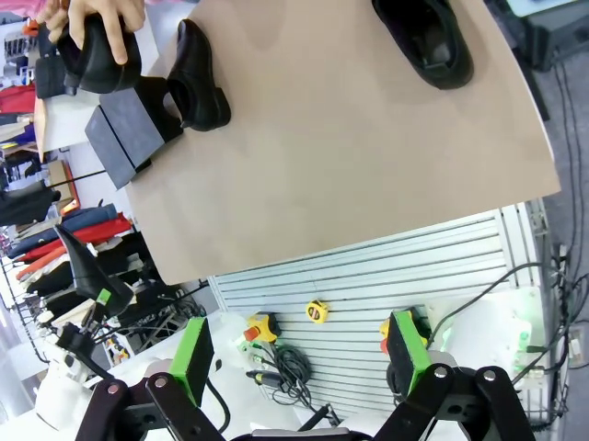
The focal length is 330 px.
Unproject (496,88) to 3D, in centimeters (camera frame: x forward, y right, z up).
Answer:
(32.9, 24.7, 16.7)

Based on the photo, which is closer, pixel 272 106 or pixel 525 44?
pixel 272 106

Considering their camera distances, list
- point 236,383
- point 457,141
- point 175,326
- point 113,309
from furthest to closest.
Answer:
point 175,326, point 236,383, point 113,309, point 457,141

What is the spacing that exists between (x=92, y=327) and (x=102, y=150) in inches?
23.69

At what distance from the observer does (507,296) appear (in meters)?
0.512

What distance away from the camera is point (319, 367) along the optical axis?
95.5 centimetres

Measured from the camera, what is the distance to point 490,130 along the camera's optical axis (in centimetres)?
35.3

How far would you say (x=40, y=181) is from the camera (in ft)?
5.489

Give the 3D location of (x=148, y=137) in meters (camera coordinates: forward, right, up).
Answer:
(0.751, -0.356, 0.219)

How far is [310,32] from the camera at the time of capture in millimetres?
466

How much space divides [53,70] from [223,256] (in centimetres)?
315.7

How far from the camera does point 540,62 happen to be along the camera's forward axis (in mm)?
744

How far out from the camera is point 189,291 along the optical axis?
3.034 meters

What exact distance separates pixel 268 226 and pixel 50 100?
3.273m

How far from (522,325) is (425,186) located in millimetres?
333

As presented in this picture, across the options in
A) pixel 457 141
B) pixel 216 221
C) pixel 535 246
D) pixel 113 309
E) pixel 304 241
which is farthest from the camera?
pixel 216 221

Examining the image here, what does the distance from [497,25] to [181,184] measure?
2.578 feet

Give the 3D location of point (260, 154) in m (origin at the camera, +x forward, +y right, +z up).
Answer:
(0.626, -0.062, 0.136)

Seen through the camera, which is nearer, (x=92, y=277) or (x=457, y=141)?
(x=457, y=141)

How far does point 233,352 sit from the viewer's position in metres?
1.027

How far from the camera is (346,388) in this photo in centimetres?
90.9

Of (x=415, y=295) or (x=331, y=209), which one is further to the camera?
(x=415, y=295)

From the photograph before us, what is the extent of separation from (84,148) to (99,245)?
12.478ft
